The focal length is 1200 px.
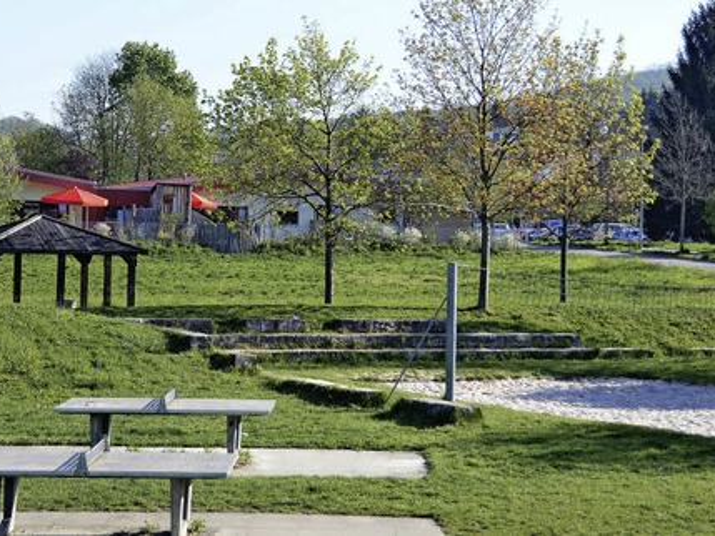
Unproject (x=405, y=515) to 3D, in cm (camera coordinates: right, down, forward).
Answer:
(38, 194, 939)

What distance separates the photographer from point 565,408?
16.5 metres

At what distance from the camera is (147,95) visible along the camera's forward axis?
72.2m

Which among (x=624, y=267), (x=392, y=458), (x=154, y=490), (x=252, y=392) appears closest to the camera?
(x=154, y=490)

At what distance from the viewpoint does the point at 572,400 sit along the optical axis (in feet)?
57.6

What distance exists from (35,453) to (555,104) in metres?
19.1

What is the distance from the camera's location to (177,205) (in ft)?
165

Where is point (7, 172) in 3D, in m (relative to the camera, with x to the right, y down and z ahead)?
(-10.60, -2.90, 36.52)

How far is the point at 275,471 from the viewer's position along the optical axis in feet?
36.5

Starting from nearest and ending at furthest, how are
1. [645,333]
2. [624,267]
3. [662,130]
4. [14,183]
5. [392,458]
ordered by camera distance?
[392,458]
[645,333]
[14,183]
[624,267]
[662,130]

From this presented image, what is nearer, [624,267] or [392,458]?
[392,458]

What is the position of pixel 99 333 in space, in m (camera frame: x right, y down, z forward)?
(-3.98, 1.02, 18.57)

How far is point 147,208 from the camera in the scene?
5501 cm

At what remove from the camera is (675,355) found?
23669mm

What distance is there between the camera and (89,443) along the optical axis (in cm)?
1228

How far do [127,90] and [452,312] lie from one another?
207 ft

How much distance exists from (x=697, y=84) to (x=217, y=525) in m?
63.6

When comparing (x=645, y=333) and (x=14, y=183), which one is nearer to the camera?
(x=645, y=333)

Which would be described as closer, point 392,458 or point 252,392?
point 392,458

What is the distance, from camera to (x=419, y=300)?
28.5m

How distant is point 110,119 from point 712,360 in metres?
61.1

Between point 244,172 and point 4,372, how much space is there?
1080cm

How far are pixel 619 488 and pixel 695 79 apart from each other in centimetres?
6144
